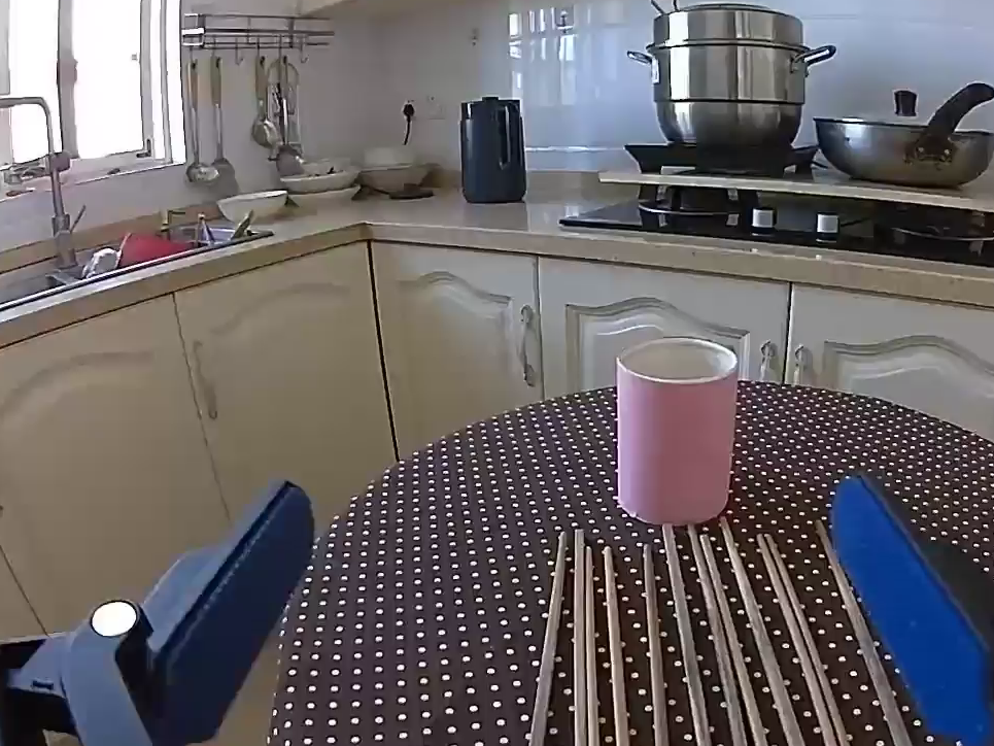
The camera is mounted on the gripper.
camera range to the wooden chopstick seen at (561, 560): 379 mm.
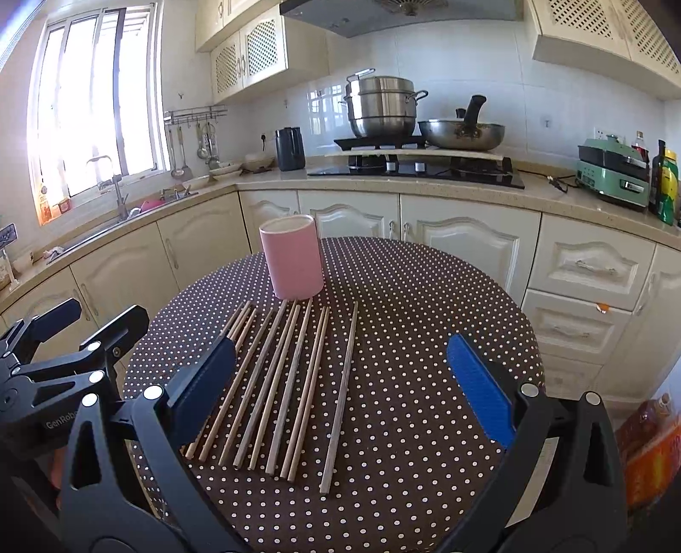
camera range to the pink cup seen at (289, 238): 348 mm.
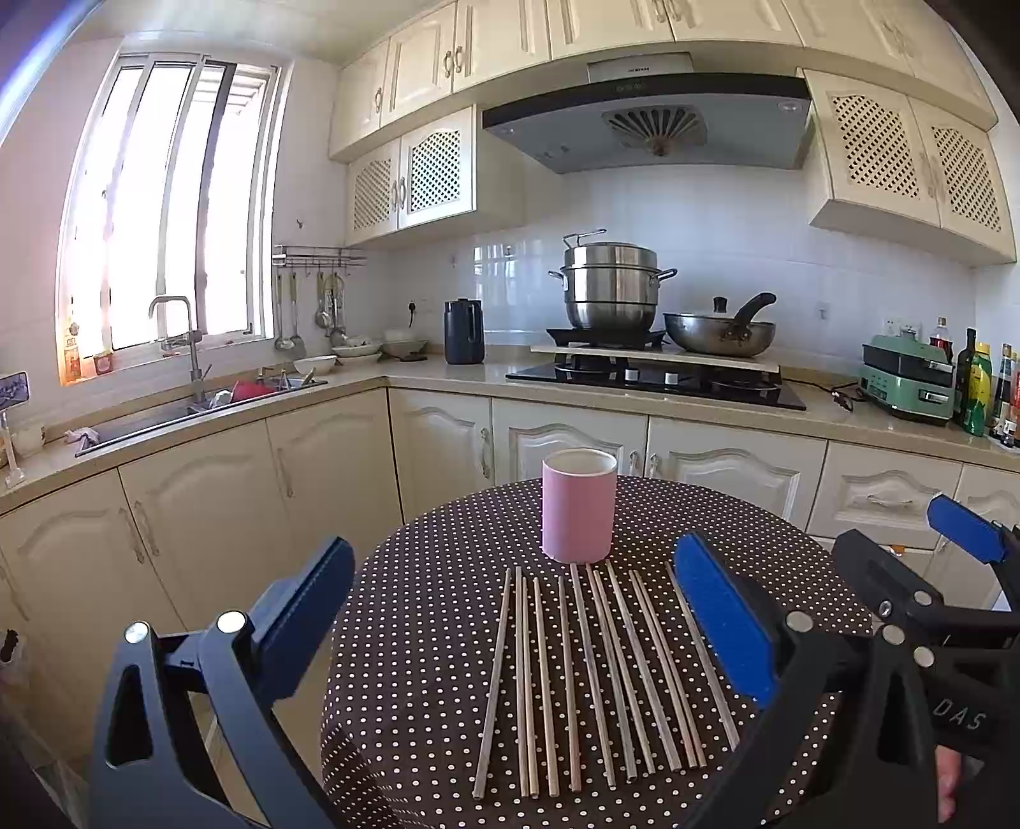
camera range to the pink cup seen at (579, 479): 385 mm.
